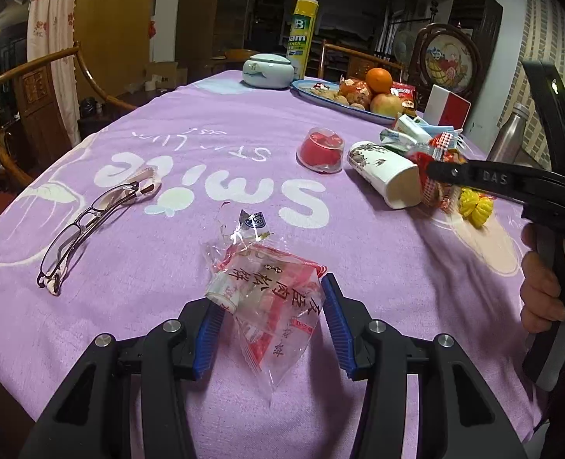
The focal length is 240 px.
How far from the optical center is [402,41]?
1.859 meters

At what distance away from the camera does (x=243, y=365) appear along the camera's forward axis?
0.103 m

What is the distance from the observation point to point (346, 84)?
0.479 metres

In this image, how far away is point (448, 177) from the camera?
16.4 centimetres

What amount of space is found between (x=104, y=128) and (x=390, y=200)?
38.2cm

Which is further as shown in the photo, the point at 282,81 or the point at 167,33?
the point at 167,33

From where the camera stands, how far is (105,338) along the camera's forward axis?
0.199 ft

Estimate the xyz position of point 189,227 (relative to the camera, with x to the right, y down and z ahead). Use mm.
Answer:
(-68, -1, 166)

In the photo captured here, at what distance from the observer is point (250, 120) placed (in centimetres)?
34.0

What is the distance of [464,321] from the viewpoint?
13.9cm

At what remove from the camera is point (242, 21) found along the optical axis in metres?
2.285

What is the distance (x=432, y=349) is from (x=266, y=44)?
17.971 feet

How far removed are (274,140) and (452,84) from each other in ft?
2.155

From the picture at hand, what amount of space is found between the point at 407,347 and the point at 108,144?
338 millimetres

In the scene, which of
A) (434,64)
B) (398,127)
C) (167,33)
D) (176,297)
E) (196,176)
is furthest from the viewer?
(167,33)

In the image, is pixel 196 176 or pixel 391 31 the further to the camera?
pixel 391 31

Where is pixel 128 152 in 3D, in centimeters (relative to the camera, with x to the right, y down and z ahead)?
(-17.6, -8.7, 22.3)

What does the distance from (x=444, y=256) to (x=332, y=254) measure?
11.9 cm

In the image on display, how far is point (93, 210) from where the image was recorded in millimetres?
153

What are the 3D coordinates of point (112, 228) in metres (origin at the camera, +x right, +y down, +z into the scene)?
(-0.129, 0.000, 0.149)

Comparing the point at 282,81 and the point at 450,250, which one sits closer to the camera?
the point at 450,250

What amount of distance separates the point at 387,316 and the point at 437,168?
0.447ft

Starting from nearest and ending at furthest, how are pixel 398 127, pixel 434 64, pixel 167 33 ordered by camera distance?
pixel 398 127 < pixel 434 64 < pixel 167 33
